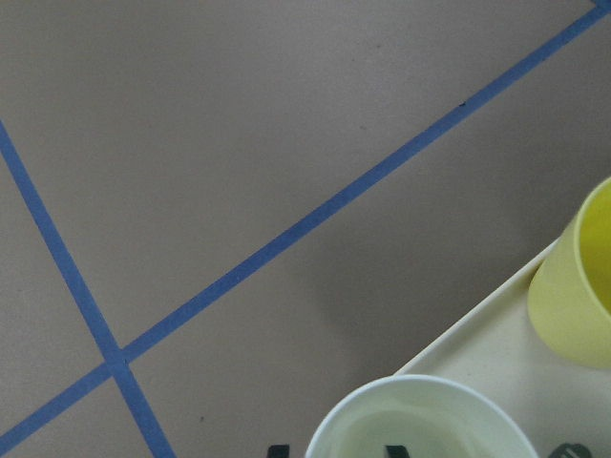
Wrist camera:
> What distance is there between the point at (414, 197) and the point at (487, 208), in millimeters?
42mm
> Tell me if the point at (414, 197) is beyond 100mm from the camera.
yes
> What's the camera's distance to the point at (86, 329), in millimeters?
260mm
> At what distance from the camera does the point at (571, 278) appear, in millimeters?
168mm
